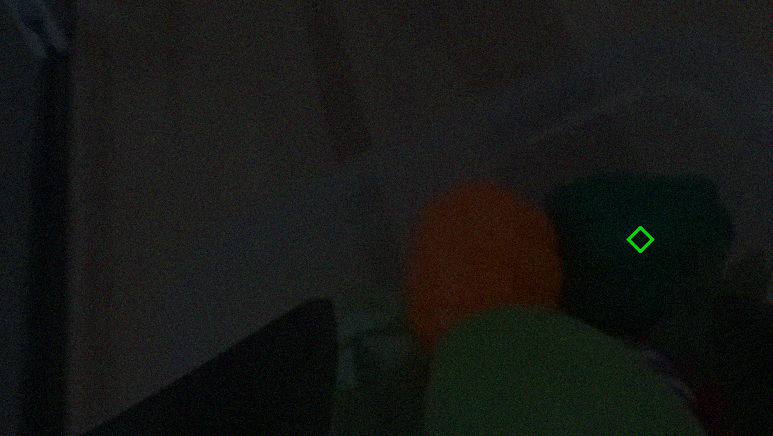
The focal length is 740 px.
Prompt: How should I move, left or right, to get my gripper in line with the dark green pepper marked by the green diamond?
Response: right

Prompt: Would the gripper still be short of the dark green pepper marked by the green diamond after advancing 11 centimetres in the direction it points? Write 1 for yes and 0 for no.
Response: 0

